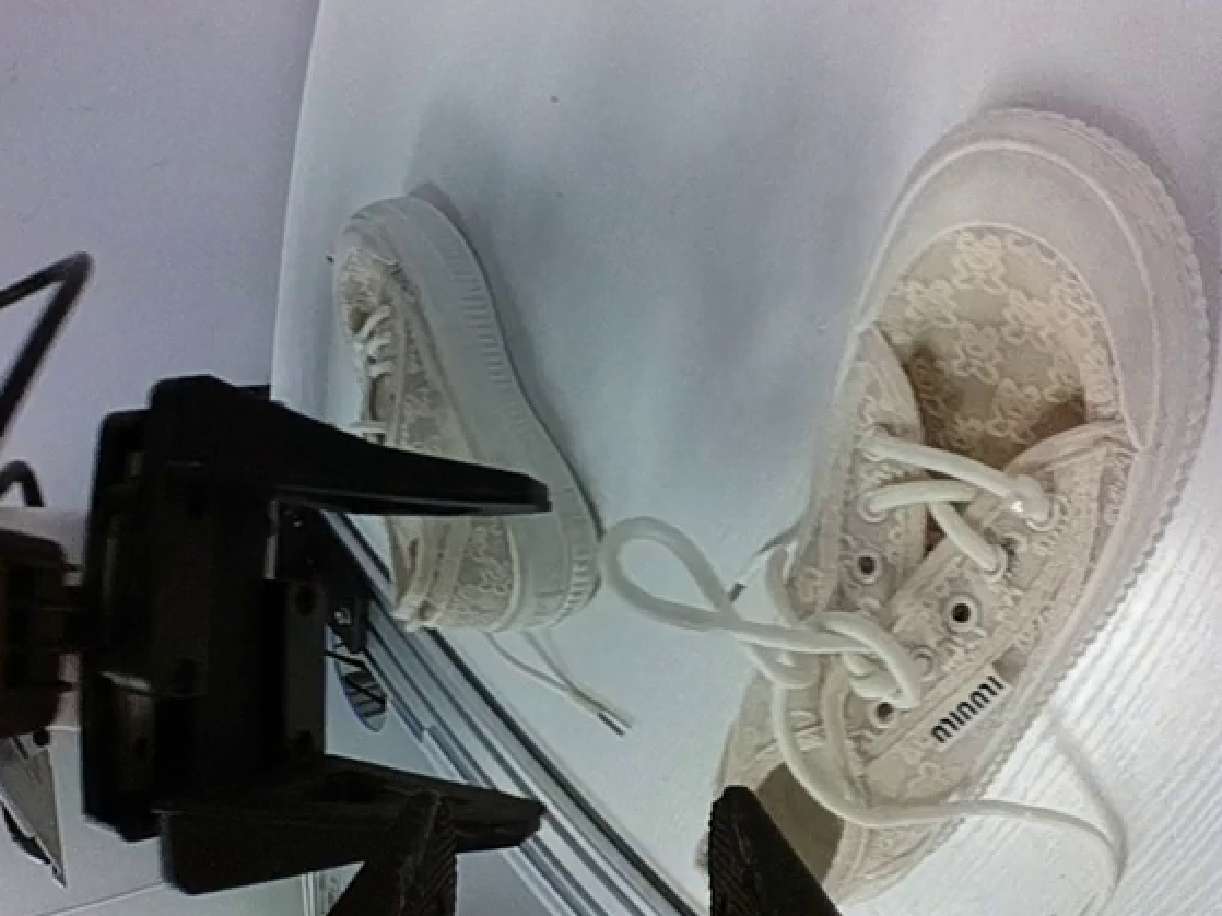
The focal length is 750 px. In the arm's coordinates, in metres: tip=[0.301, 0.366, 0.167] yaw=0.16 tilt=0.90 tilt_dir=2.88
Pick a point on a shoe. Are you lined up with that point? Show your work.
Shoe: pixel (440, 392)
Where the gripper would land if it went straight down: (933, 609)
Gap right in the picture ≈ -0.235 m
Gap up in the picture ≈ 0.039 m
Picture right, in the arm's axes = (cos(yaw), sin(yaw)) = (cos(0.16), sin(0.16)) = (0.987, 0.159)
Picture up, in the arm's axes = (-sin(yaw), cos(yaw)) = (-0.159, 0.987)
Move = gap right × picture right + gap up × picture up = -0.235 × (0.987, 0.159) + 0.039 × (-0.159, 0.987) = (-0.238, 0.001) m
Goal = tip + move = (0.301, 0.366) + (-0.238, 0.001) = (0.063, 0.367) m
Distance to move = √((-0.238)² + 0.001²) = 0.238 m
Lined up (within 0.02 m)? 0.238 ≥ 0.02, so no
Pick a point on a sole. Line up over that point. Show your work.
Sole: pixel (558, 545)
Where the gripper would land if it went straight down: (933, 609)
Gap right in the picture ≈ -0.185 m
Gap up in the picture ≈ -0.028 m, after correcting for the viewing angle (in raw pixels, the point is above the landing spot)
Picture right, in the arm's axes = (cos(yaw), sin(yaw)) = (cos(0.16), sin(0.16)) = (0.987, 0.159)
Picture up, in the arm's axes = (-sin(yaw), cos(yaw)) = (-0.159, 0.987)
Move = gap right × picture right + gap up × picture up = -0.185 × (0.987, 0.159) + (-0.028) × (-0.159, 0.987) = (-0.178, -0.057) m
Goal = tip + move = (0.301, 0.366) + (-0.178, -0.057) = (0.123, 0.309) m
Distance to move = √((-0.178)² + (-0.057)²) = 0.187 m
Lined up before the move (within 0.02 m)? 0.187 ≥ 0.02, so no
